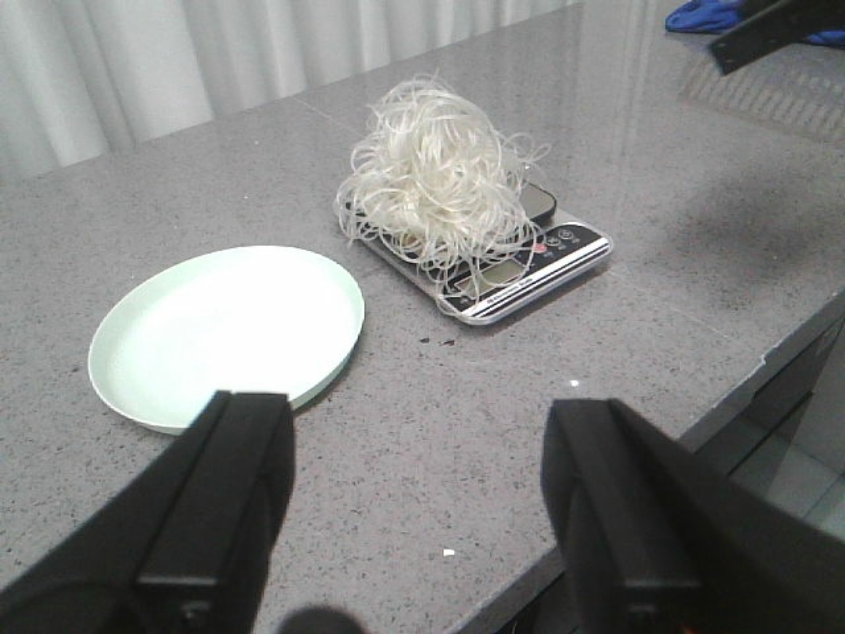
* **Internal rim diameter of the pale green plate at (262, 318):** 0.171 metres
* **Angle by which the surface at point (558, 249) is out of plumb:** 88°
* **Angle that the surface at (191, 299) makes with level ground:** 6°
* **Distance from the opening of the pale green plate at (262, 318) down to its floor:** 0.016 metres
